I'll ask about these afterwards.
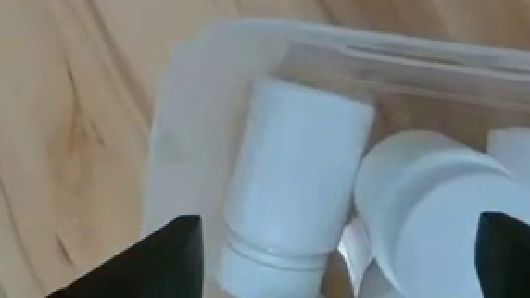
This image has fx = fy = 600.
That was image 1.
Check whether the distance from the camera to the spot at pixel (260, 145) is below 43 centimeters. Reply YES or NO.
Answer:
YES
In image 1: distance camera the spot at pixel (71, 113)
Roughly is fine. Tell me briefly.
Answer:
25 centimeters from the camera.
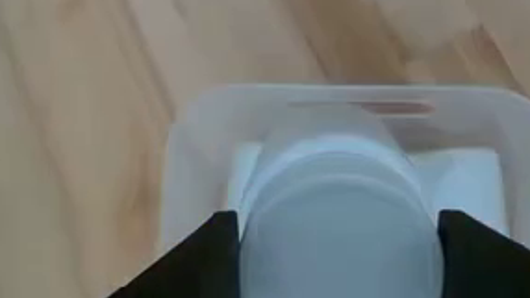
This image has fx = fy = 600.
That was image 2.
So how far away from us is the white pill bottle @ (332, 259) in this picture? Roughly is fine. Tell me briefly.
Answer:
I'd estimate 10 centimeters.
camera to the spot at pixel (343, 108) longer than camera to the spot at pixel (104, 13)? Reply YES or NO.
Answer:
NO
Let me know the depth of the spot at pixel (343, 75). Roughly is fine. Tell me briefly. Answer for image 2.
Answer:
The camera is 30 centimeters from the spot at pixel (343, 75).
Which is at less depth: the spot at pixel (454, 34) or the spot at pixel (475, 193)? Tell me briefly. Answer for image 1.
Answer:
The spot at pixel (475, 193), I think.
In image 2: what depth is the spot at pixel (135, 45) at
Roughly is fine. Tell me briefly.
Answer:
32 centimeters from the camera.
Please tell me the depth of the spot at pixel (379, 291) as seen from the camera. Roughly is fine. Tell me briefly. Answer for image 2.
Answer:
About 10 centimeters.
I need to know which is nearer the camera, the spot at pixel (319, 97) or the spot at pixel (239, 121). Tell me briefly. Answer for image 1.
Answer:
The spot at pixel (319, 97) is in front.
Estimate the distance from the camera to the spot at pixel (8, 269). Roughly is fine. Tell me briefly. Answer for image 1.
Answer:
About 26 centimeters from the camera.
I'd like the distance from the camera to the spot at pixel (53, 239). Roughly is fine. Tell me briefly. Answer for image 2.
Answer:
Roughly 31 centimeters.
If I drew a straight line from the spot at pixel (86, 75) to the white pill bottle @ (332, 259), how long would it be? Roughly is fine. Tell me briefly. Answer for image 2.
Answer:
Approximately 26 centimeters.
